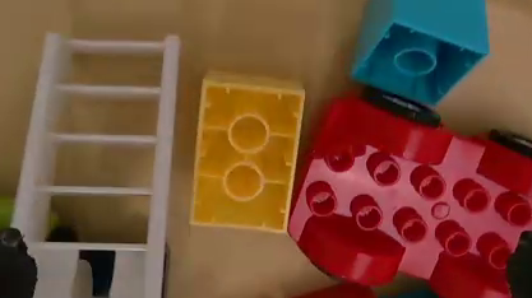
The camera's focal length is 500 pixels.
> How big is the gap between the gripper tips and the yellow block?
7.1 centimeters
